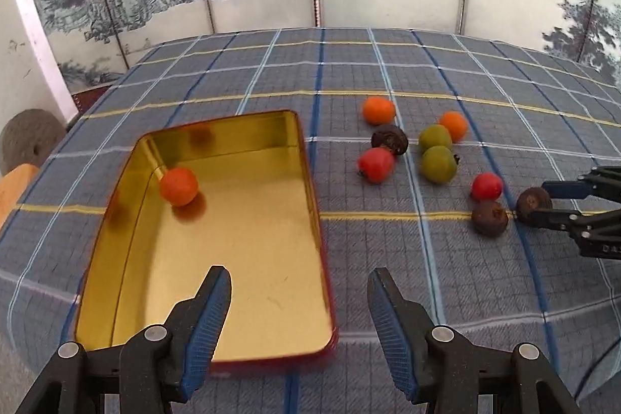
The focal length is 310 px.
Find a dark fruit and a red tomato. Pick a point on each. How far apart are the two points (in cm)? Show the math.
Dark fruit: at (389, 136), depth ≈ 29.5 cm
Red tomato: at (487, 186), depth ≈ 24.9 cm
Offset in the image plane ≈ 9.8 cm
Depth offset = 29.5 − 24.9 = 4.6 cm
Total distance = √(offset in the image plane² + depth offset²) = √(9.8² + 4.6²) = 10.8 cm
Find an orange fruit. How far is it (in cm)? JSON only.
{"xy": [179, 184], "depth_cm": 27.8}
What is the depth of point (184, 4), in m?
1.06
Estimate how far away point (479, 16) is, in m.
0.80
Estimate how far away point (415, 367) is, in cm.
6.6
